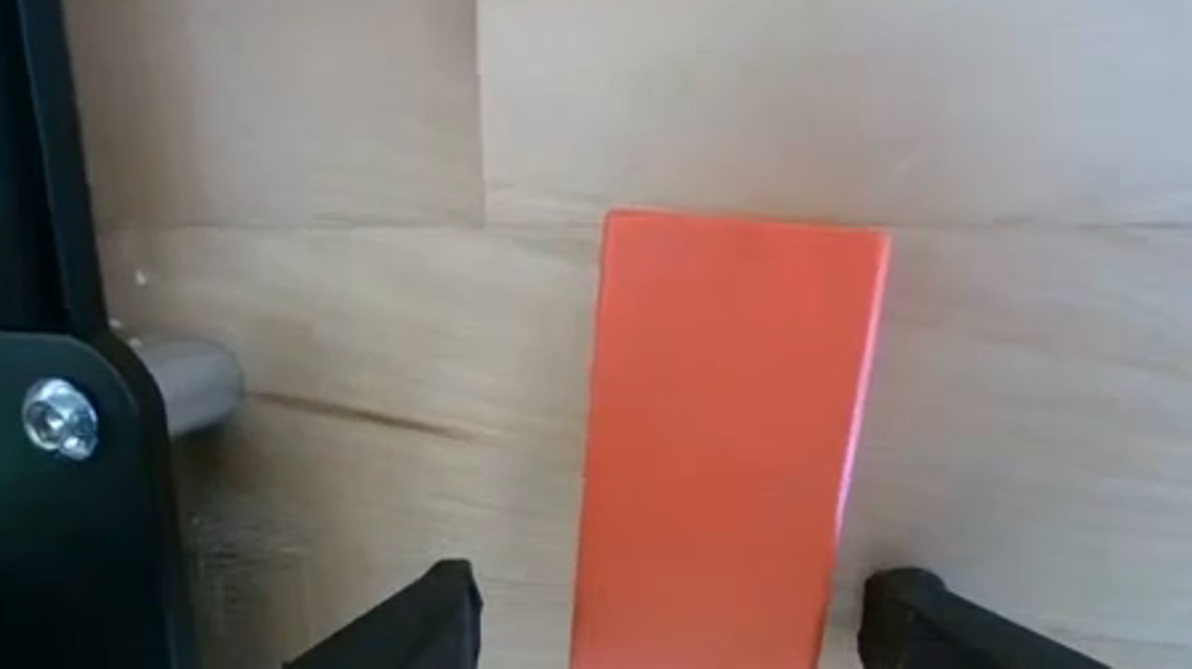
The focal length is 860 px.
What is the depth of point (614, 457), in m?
0.095
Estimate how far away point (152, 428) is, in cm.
9.6
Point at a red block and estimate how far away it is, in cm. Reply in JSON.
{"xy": [728, 487], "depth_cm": 9.3}
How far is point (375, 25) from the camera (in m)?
0.102
